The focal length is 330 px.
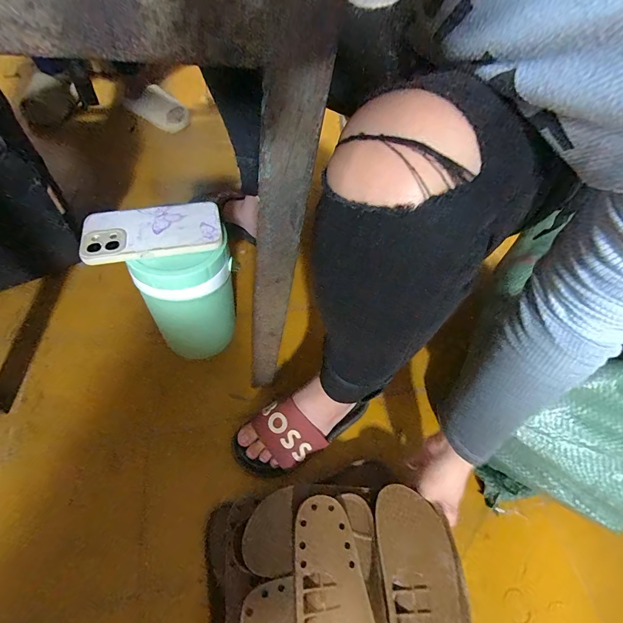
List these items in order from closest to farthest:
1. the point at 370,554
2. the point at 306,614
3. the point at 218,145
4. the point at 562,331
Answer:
the point at 562,331
the point at 306,614
the point at 370,554
the point at 218,145

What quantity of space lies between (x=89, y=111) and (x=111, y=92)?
0.10 meters

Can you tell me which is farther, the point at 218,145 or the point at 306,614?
the point at 218,145

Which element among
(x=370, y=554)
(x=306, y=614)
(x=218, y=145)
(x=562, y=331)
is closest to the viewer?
(x=562, y=331)

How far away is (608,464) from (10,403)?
820 mm

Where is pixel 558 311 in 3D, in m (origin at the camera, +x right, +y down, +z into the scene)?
(0.208, -0.002, 0.297)

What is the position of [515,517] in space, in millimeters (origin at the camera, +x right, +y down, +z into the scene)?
(313, 317, 545)

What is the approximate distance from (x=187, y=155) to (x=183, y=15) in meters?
1.02

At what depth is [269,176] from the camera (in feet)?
0.75

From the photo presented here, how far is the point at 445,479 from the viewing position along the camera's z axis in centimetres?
41.7

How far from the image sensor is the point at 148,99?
916 mm

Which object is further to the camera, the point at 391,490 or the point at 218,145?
the point at 218,145

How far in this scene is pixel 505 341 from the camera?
0.35 metres

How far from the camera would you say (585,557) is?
54.3 centimetres

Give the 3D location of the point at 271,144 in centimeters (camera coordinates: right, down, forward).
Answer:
(-2.7, -10.8, 20.9)

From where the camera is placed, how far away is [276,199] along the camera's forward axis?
247 mm

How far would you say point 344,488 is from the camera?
47.0 centimetres

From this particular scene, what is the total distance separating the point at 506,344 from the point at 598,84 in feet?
0.83

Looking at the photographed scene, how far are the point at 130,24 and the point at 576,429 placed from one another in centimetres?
53.5

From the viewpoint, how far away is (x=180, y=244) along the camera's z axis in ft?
1.32

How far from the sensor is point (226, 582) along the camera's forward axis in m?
0.42

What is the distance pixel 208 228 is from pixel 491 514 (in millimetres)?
594

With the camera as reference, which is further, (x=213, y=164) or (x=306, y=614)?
(x=213, y=164)
